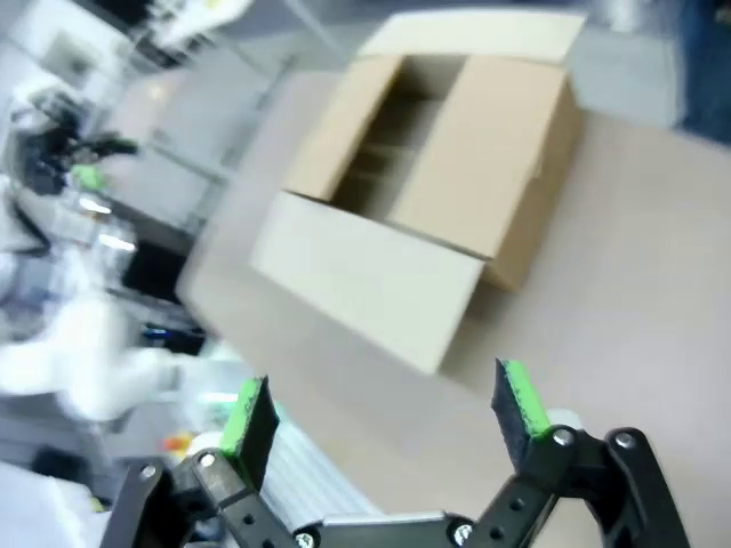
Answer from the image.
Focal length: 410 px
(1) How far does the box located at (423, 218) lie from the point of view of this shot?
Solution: Roughly 44.0 cm from the viewpoint.
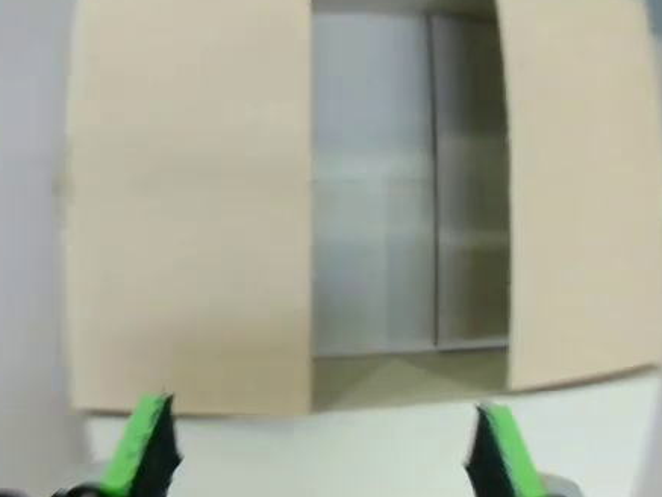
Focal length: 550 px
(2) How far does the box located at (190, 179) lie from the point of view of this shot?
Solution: Roughly 25.8 cm from the viewpoint.
